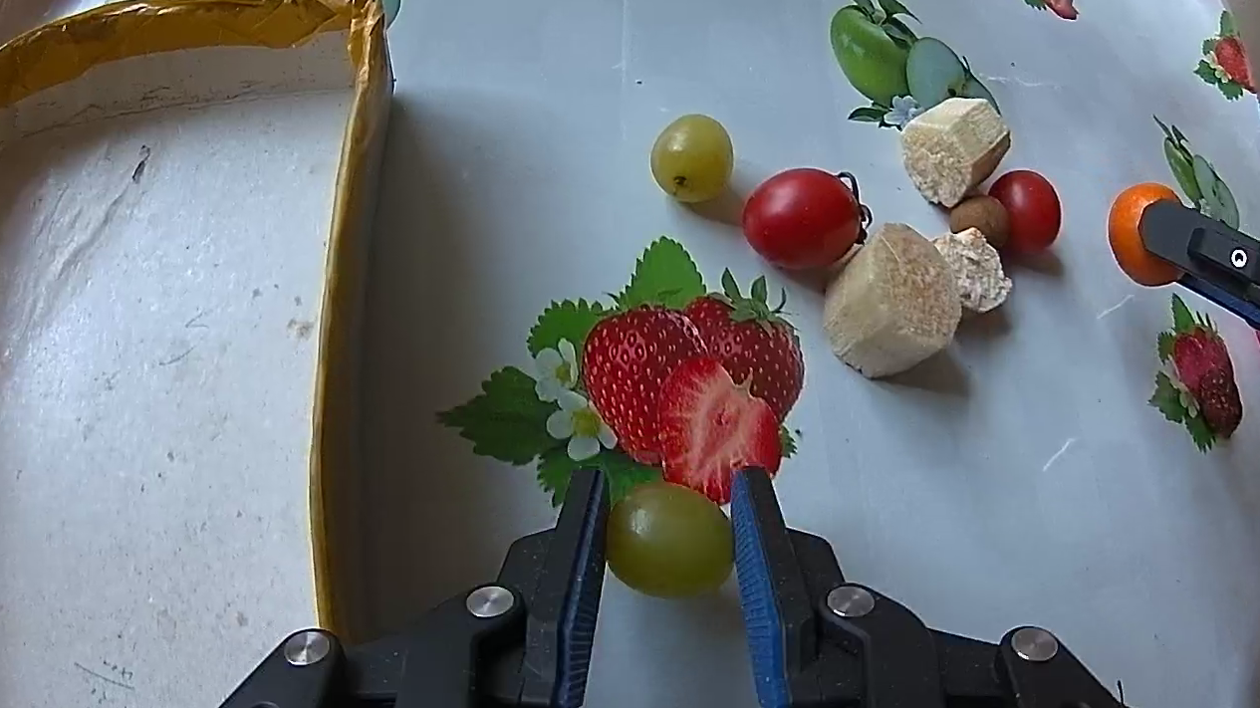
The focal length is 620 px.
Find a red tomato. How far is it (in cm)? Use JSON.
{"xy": [806, 214], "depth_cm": 16.2}
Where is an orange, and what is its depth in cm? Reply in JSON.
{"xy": [1137, 264], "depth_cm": 16.2}
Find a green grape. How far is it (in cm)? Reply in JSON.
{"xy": [667, 543], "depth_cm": 11.1}
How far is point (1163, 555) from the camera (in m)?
0.164
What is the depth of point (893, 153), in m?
0.214
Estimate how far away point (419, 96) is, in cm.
17.1
